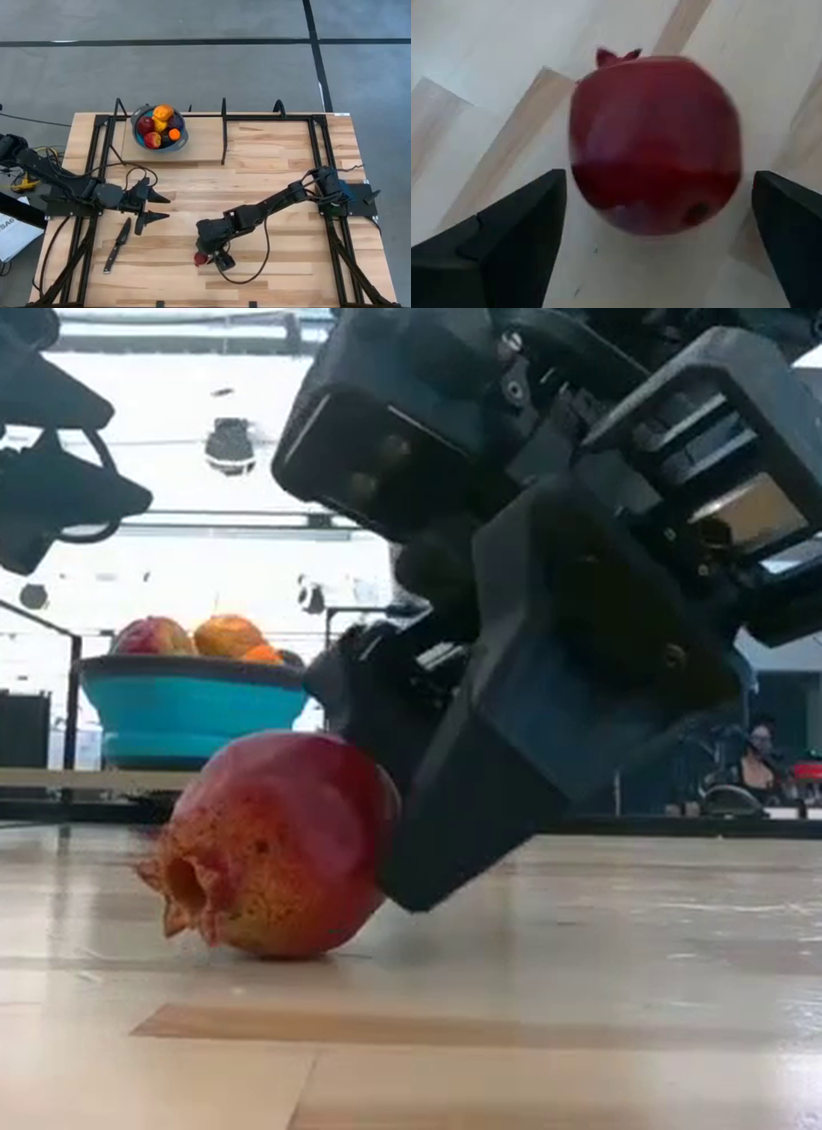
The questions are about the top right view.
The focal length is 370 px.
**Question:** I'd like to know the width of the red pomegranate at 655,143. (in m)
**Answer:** 0.046 metres

